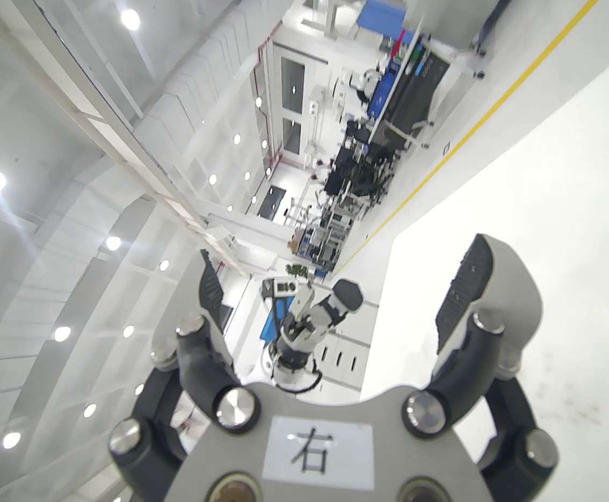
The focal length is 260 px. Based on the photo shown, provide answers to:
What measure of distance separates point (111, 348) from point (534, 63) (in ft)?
20.402

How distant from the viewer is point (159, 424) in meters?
0.071

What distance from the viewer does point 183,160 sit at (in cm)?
425.1

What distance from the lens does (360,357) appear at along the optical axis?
244.5 centimetres

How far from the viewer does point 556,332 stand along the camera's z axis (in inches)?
9.03

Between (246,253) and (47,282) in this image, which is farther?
(246,253)

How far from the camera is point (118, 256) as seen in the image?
386.9 centimetres

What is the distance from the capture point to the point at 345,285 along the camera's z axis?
0.377 meters

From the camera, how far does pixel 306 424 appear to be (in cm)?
5.5

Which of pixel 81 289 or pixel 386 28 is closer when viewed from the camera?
pixel 386 28

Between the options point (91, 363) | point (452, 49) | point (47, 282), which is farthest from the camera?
point (91, 363)

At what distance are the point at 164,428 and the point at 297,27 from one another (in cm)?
617.6

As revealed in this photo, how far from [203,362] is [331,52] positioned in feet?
19.856

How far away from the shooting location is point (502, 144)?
160.0cm

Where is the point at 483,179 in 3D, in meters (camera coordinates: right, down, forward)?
(0.327, -0.131, 0.434)

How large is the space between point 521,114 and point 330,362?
2.458m

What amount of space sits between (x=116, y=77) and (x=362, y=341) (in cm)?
402.2

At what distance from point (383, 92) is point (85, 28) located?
3.227 metres

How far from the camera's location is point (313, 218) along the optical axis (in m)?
6.047

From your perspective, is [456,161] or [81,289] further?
[81,289]

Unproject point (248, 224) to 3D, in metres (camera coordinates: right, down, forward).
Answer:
(-1.177, -0.591, 5.592)

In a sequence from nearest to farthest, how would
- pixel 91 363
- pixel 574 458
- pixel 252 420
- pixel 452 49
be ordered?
1. pixel 252 420
2. pixel 574 458
3. pixel 452 49
4. pixel 91 363

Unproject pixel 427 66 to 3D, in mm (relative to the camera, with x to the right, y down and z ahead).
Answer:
(1301, -1956, 2458)
